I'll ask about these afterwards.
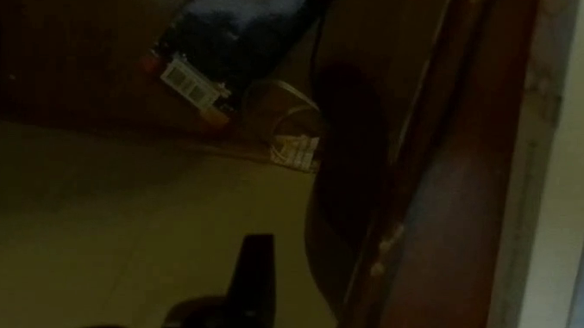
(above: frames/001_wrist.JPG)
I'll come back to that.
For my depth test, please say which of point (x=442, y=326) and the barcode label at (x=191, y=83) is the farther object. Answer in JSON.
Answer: {"value": "barcode label at (x=191, y=83)"}
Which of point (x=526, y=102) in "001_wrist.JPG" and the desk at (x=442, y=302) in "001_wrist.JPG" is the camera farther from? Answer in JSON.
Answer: {"value": "desk at (x=442, y=302) in \"001_wrist.JPG\""}
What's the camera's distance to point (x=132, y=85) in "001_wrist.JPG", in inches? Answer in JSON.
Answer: {"value_in": 27.3}
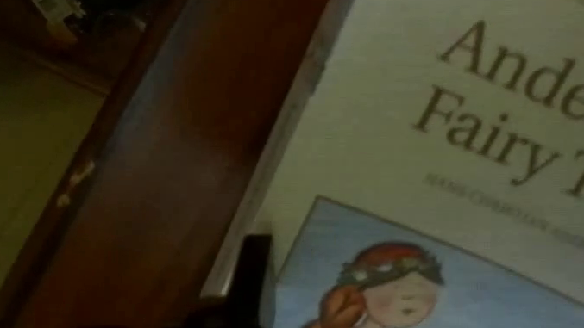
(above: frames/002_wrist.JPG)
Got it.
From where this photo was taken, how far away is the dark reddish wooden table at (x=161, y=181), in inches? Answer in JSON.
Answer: {"value_in": 7.1}
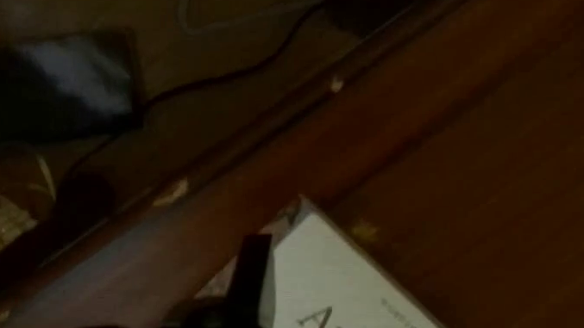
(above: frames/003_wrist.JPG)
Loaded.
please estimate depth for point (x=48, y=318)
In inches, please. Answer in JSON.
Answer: {"value_in": 8.6}
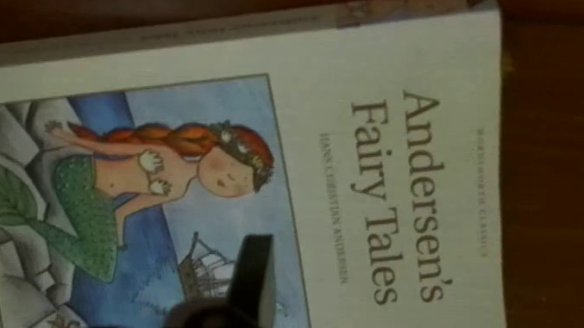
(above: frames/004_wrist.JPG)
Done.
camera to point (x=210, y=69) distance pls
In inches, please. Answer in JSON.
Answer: {"value_in": 8.0}
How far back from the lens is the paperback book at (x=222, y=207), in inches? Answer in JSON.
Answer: {"value_in": 8.7}
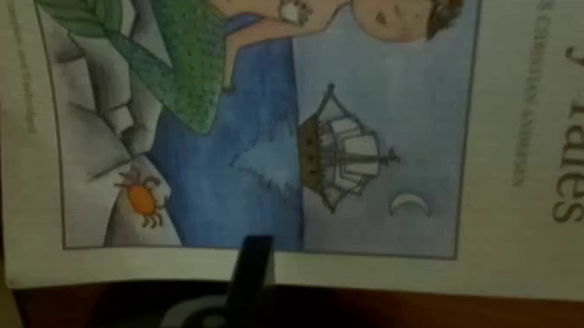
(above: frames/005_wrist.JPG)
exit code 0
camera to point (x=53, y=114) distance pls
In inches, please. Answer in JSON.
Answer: {"value_in": 7.4}
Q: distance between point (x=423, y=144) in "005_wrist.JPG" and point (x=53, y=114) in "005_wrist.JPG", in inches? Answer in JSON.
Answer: {"value_in": 4.1}
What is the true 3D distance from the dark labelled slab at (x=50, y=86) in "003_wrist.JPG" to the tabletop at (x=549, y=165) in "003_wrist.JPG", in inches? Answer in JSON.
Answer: {"value_in": 22.9}
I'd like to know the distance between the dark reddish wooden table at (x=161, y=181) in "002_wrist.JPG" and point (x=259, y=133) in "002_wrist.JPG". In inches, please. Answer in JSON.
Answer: {"value_in": 1.2}
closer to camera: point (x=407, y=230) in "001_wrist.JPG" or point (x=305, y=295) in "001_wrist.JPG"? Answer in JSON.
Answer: {"value": "point (x=407, y=230) in \"001_wrist.JPG\""}
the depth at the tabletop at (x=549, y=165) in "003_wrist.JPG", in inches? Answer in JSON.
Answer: {"value_in": 9.1}
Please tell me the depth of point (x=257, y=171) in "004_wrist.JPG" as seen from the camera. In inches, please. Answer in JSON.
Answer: {"value_in": 8.5}
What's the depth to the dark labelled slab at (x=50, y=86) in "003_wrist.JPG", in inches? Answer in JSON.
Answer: {"value_in": 27.1}
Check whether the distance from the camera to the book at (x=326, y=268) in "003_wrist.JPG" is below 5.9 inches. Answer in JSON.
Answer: {"value": false}
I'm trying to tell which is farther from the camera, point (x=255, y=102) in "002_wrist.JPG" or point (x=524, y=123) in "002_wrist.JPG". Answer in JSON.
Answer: {"value": "point (x=255, y=102) in \"002_wrist.JPG\""}
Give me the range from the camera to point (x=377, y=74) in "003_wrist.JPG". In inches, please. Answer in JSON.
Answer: {"value_in": 8.5}
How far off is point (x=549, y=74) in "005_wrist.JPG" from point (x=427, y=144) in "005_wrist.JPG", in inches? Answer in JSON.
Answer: {"value_in": 1.4}
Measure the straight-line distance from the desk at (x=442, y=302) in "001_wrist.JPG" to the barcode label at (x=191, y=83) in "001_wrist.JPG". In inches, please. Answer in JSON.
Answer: {"value_in": 21.0}
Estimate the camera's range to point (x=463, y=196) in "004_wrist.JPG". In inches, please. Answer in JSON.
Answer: {"value_in": 8.5}
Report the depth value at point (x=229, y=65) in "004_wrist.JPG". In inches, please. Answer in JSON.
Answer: {"value_in": 7.9}
